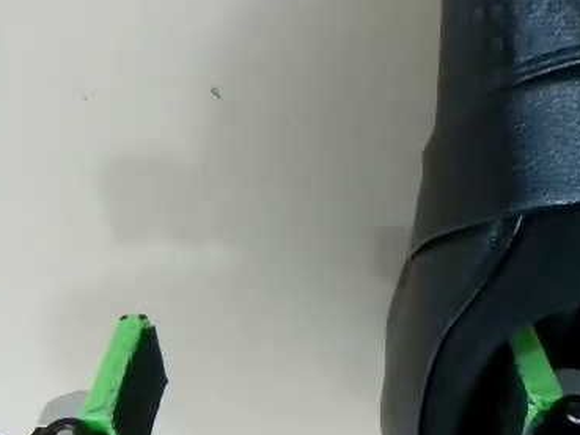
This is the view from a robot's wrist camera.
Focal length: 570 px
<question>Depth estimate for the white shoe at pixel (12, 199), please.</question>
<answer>White shoe not visible.</answer>
